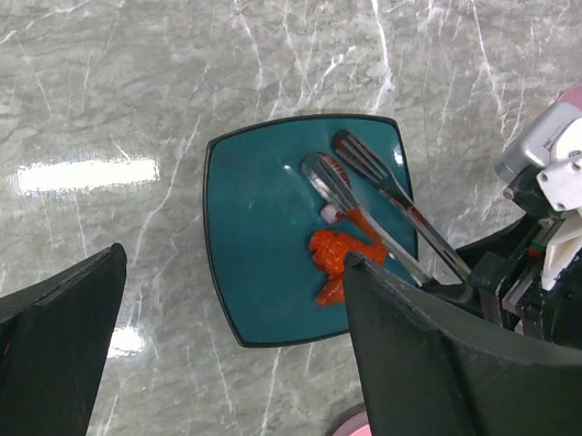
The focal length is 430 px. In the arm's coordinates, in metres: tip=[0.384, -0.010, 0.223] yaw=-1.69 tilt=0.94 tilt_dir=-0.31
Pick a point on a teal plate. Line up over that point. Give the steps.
Teal plate: at (262, 208)
Where the gripper would land: (180, 236)
Offset right in the picture ≈ 0.065 m
Offset up in the picture ≈ 0.024 m
Picture right, in the arm's axes = (cos(yaw), sin(yaw)) = (cos(-1.69), sin(-1.69)) = (-0.119, -0.993)
Picture up, in the arm's axes = (-sin(yaw), cos(yaw)) = (0.993, -0.119)
Move = offset right × picture right + offset up × picture up = 0.065 × (-0.119, -0.993) + 0.024 × (0.993, -0.119) = (0.016, -0.067) m
Target = tip + move = (0.384, -0.010) + (0.016, -0.067) = (0.400, -0.077) m
Distance to move = √(0.016² + (-0.067)²) = 0.069 m
Already lined up (within 0.02 m)? 0.069 ≥ 0.02, so no
